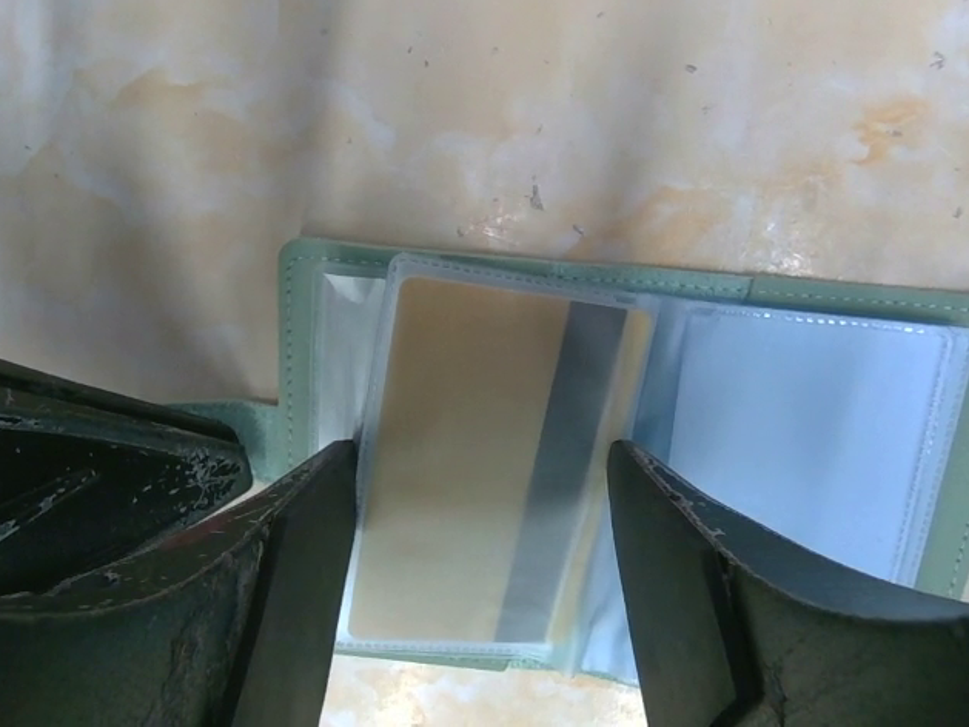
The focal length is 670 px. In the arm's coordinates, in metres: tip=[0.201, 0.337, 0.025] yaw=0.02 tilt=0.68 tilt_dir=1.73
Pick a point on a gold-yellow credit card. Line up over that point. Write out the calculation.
Gold-yellow credit card: pixel (464, 435)
Going straight down, the gripper lands at: (484, 451)
Error right in the picture ~ -0.005 m
Error up in the picture ~ 0.004 m
Picture right, in the arm's axes = (cos(yaw), sin(yaw)) = (cos(0.02), sin(0.02)) = (1.000, 0.020)
Picture up, in the arm's axes = (-sin(yaw), cos(yaw)) = (-0.020, 1.000)
Move = error right * picture right + error up * picture up = -0.005 * (1.000, 0.020) + 0.004 * (-0.020, 1.000) = (-0.005, 0.004) m
New position = tip + move = (0.201, 0.337) + (-0.005, 0.004) = (0.196, 0.341) m
Length of the move = sqrt((-0.005)**2 + 0.004**2) = 0.006 m
Lined up already (within 0.02 m)? 0.006 < 0.02, so yes
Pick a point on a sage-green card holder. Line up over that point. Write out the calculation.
Sage-green card holder: pixel (855, 294)
Going straight down, the gripper lands at: (484, 451)
Error right in the picture ~ 0.079 m
Error up in the picture ~ 0.036 m
Picture right, in the arm's axes = (cos(yaw), sin(yaw)) = (cos(0.02), sin(0.02)) = (1.000, 0.020)
Picture up, in the arm's axes = (-sin(yaw), cos(yaw)) = (-0.020, 1.000)
Move = error right * picture right + error up * picture up = 0.079 * (1.000, 0.020) + 0.036 * (-0.020, 1.000) = (0.078, 0.038) m
New position = tip + move = (0.201, 0.337) + (0.078, 0.038) = (0.279, 0.375) m
Length of the move = sqrt(0.078**2 + 0.038**2) = 0.087 m
Lined up already (within 0.02 m)? 0.087 >= 0.02, so no
